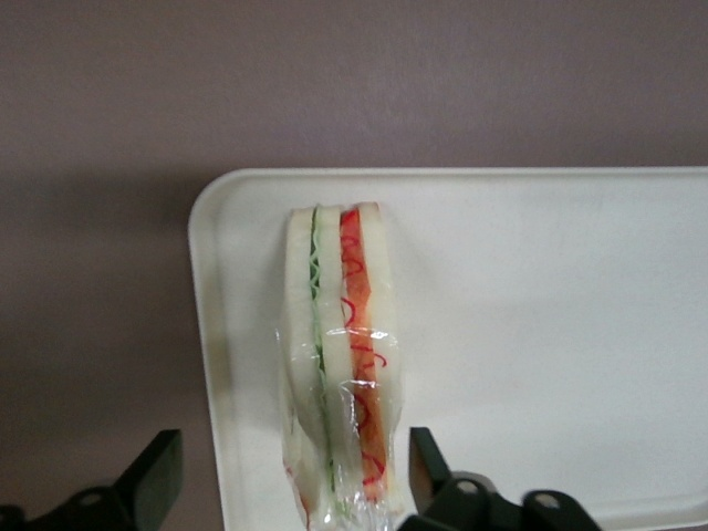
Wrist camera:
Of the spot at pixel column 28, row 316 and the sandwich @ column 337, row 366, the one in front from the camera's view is the sandwich @ column 337, row 366.
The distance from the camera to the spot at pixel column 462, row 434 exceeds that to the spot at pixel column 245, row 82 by 7.1 cm.
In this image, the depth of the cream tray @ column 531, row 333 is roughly 28.0 cm.
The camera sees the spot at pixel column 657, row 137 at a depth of 25.7 cm.
